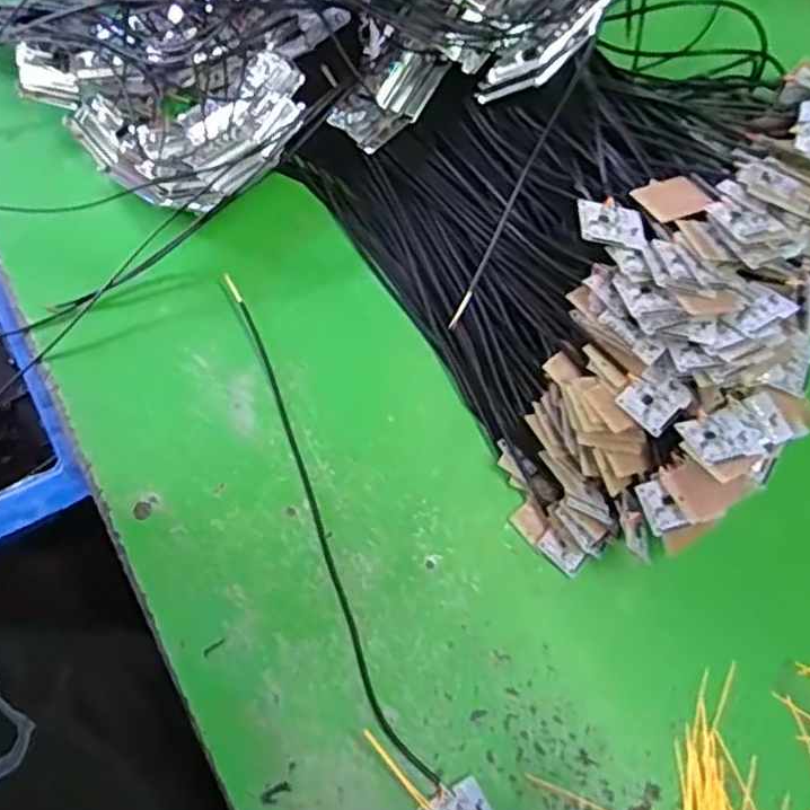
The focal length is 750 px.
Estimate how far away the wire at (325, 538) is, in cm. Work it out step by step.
Endpoints: (225, 273), (435, 790)
True size ≈ 29.4 cm
Apparent size = √((435 - 225)² + (790 - 273)²) = 558 px
Distance = focal length · true size / apparent size = 750 · 29.4 / 558 = 39.5 cm
